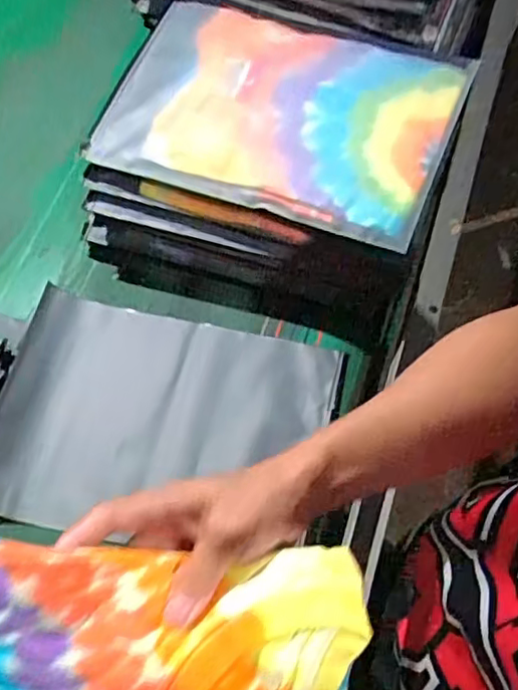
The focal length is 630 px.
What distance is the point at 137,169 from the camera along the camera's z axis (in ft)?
2.159

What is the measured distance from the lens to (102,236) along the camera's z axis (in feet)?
2.404

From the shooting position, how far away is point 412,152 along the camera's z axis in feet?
2.123

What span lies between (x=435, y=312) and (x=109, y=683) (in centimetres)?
57.5

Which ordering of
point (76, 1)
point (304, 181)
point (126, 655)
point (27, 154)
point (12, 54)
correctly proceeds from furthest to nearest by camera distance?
1. point (27, 154)
2. point (12, 54)
3. point (76, 1)
4. point (304, 181)
5. point (126, 655)

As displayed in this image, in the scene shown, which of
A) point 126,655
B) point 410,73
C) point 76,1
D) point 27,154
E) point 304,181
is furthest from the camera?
point 27,154

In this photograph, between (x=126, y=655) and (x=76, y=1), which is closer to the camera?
(x=126, y=655)

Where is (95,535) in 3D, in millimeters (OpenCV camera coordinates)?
(-92, 107, 340)

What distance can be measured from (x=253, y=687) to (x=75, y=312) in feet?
1.610

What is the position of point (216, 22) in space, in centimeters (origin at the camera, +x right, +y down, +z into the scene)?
(-4.5, -33.6, 73.2)

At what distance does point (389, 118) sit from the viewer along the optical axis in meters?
0.660

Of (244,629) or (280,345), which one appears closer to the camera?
(244,629)

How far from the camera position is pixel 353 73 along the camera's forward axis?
685mm

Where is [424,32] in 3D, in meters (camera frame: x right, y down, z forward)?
(0.178, -0.328, 0.733)

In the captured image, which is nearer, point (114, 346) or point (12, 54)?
point (114, 346)

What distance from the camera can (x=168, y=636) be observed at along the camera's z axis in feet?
1.081

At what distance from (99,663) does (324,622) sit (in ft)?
0.408

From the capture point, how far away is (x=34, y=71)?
984 millimetres

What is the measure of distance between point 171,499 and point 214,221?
37.1 centimetres

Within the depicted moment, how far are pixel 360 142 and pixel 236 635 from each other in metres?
0.494

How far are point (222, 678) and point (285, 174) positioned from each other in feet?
1.527

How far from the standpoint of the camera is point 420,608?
0.468 meters

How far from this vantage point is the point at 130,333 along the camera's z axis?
28.26 inches
